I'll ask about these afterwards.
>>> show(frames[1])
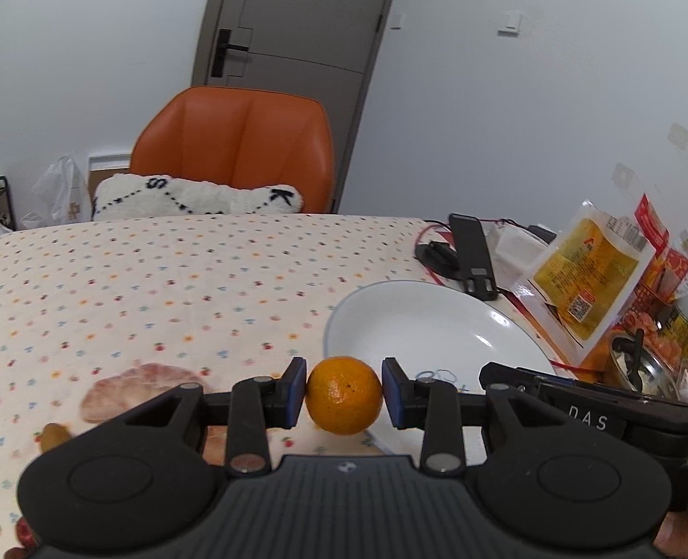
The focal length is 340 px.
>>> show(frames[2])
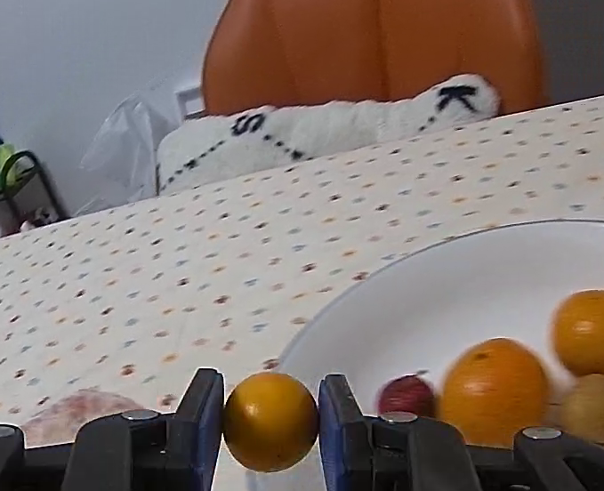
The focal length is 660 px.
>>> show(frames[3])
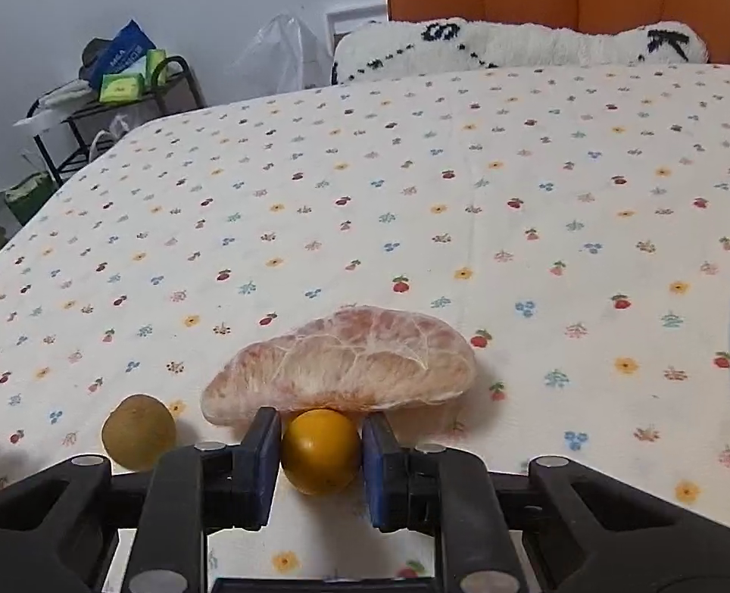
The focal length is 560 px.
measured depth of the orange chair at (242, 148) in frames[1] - 28 in.
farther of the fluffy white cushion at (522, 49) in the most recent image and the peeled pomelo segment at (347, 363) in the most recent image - The fluffy white cushion.
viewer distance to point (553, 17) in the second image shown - 63 in.
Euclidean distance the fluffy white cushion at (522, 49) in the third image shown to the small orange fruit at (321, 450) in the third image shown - 23 in.
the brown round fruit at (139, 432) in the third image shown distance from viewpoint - 7 in.
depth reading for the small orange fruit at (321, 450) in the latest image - 5 in.
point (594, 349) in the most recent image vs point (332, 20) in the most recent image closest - Point (594, 349) in the most recent image.
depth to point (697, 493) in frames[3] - 5 in.
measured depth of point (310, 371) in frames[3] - 7 in.
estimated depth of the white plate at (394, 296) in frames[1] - 12 in.
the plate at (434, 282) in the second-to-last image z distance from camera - 12 in.
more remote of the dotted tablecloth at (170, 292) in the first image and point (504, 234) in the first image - Point (504, 234) in the first image.
